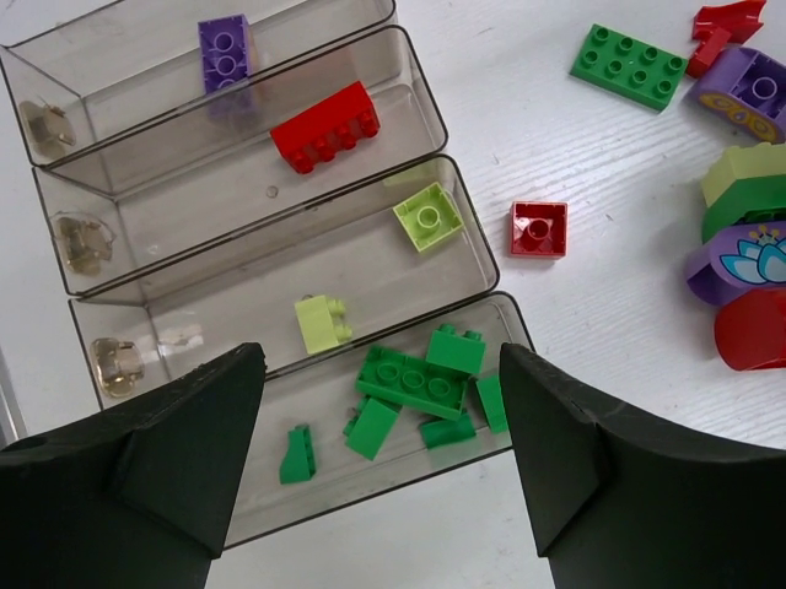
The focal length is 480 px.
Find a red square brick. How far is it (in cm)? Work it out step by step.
Location: (538, 228)
Endpoints: (511, 230), (566, 230)
Apparent span = 566 - 511 = 55 px
Actual span ≈ 3.2 cm
Distance from the camera = focal length · actual span / apparent span = 480 · 3.2 / 55 = 27.9 cm
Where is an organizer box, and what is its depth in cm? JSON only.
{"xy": [473, 233], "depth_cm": 30.6}
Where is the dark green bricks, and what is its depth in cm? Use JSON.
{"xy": [412, 381], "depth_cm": 29.2}
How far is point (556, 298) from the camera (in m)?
0.30
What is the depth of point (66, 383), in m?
0.33
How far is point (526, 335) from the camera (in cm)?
27.6
